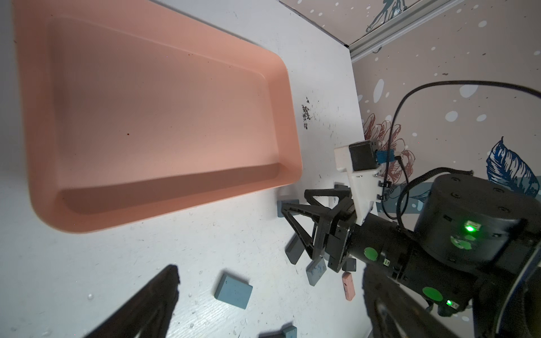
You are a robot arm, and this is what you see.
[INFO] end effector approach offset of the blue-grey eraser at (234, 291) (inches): 3.1
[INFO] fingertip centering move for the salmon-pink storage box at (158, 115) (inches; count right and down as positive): (-4.7, -1.6)
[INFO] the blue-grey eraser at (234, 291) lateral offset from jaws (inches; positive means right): -1.7
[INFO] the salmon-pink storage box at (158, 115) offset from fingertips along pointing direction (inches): 5.7
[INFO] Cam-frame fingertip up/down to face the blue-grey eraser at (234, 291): down
